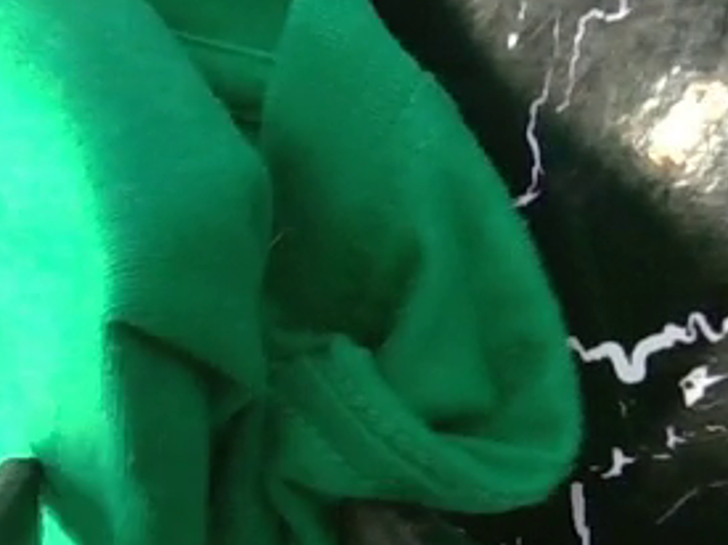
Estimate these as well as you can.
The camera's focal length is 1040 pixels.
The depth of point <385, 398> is 12.3 cm.
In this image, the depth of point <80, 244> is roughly 12.1 cm.
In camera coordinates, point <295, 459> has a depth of 12.8 cm.
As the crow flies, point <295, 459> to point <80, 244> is 3.7 cm.
